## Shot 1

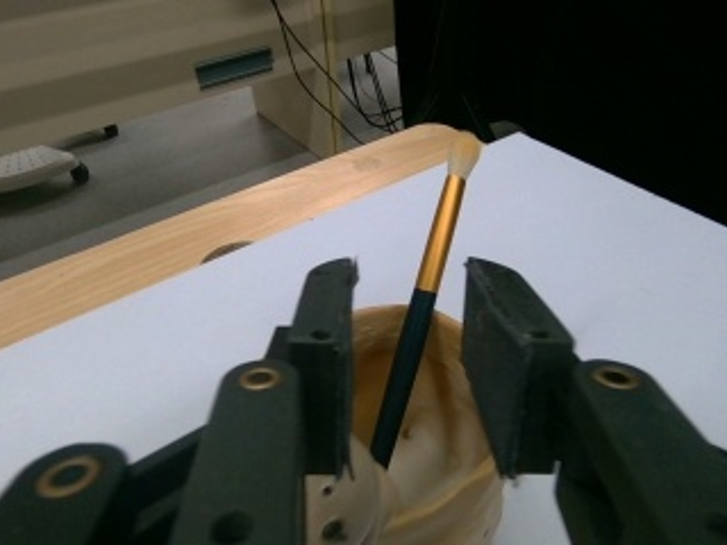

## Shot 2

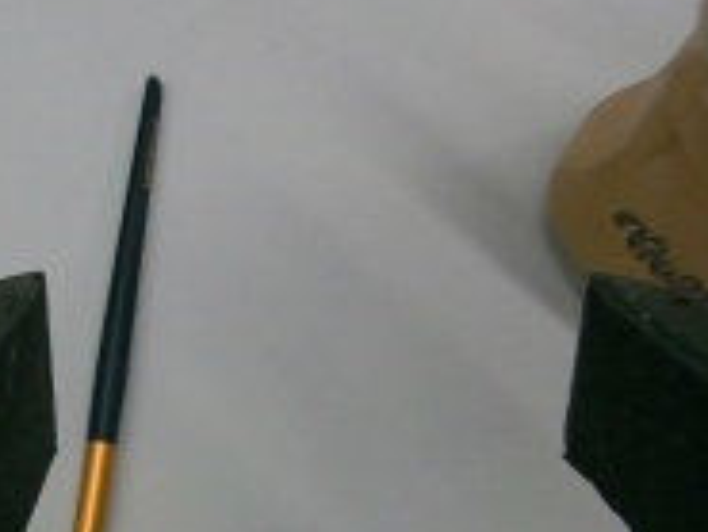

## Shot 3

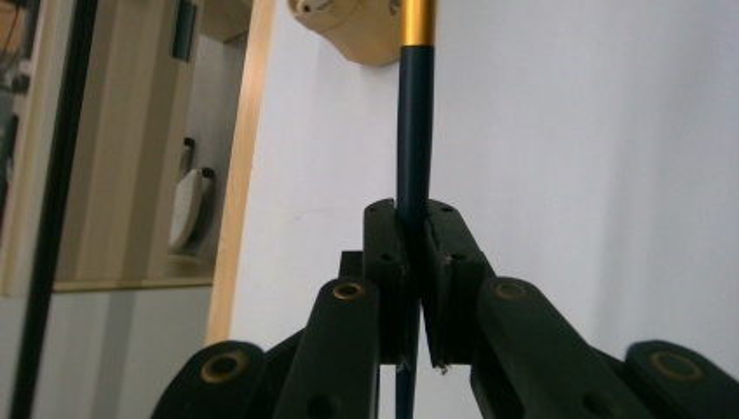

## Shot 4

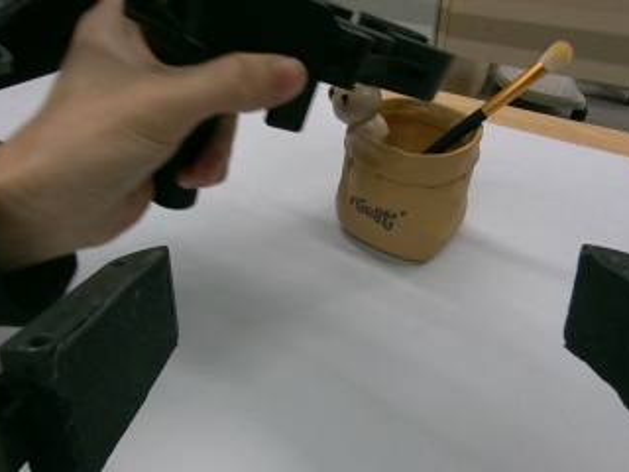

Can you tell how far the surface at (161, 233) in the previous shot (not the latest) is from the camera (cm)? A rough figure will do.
It's roughly 135 cm from the lens.
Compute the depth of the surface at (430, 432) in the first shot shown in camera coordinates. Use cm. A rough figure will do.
The depth is 16 cm.
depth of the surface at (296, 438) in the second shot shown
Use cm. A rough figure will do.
Roughly 21 cm.
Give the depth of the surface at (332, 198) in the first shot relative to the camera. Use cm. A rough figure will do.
The depth is 38 cm.
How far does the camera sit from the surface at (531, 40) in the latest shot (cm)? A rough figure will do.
Looks like 127 cm.
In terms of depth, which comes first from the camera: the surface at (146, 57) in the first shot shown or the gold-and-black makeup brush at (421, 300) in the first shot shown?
The gold-and-black makeup brush at (421, 300) in the first shot shown is closer.
